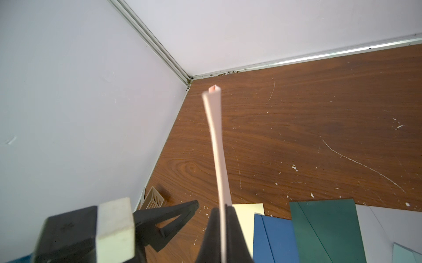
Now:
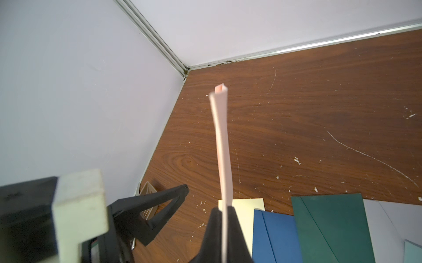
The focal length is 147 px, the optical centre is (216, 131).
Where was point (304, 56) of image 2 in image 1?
[301, 68]
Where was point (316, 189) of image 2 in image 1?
[312, 195]
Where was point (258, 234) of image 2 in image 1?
[258, 237]
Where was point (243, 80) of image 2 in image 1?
[244, 90]
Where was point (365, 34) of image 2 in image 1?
[357, 49]
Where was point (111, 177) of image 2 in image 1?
[117, 182]
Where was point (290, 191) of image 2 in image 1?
[288, 197]
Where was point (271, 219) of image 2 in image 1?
[271, 223]
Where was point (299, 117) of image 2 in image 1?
[296, 126]
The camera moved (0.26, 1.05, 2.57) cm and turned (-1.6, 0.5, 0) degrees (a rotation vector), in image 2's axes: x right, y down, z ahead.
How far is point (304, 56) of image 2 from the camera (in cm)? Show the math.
Match in image 1: (301, 68)
Lens distortion: small, but non-square pixels can throw off triangulation
Estimated depth ≈ 43.7 cm
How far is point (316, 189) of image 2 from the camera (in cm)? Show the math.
Match in image 1: (312, 195)
Lens distortion: small
With the camera's turn undone = (312, 195) rotated by (1.6, -0.5, 0) degrees = (309, 190)
Disparity in x = 309 - 316 = -7 px, too small to triangulate
Estimated depth ≈ 29.7 cm
